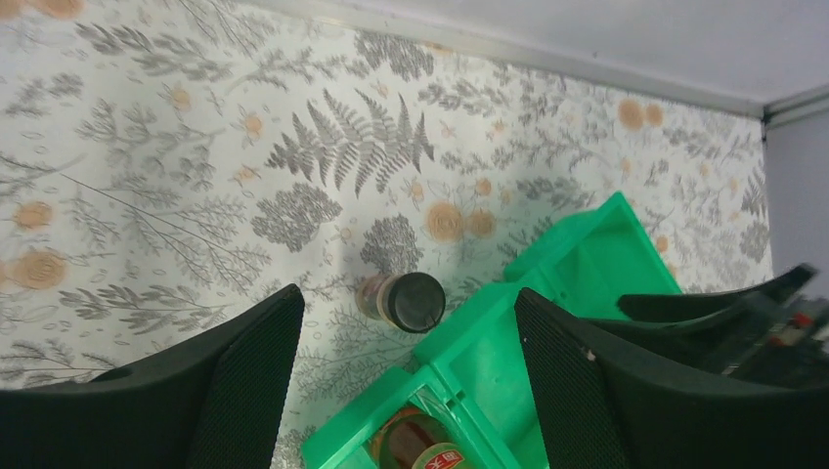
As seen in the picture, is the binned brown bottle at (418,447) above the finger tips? No.
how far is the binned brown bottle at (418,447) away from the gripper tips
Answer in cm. Roughly 15.0 cm.
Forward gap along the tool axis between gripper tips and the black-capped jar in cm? 6.5 cm forward.
